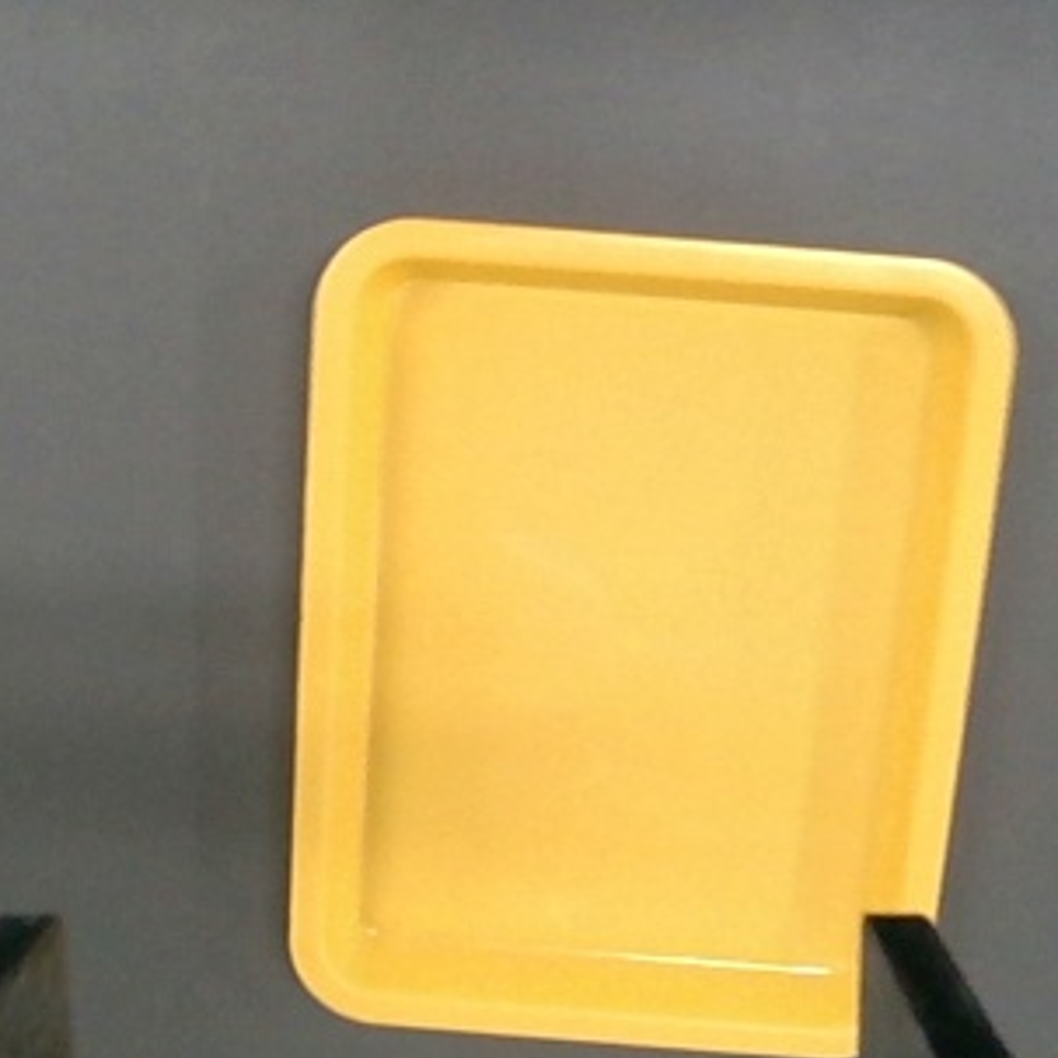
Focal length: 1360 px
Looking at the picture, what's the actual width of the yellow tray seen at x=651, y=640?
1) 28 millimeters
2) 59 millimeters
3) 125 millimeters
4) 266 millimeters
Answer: 4
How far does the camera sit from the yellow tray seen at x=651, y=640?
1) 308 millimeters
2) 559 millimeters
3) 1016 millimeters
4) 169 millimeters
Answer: 2
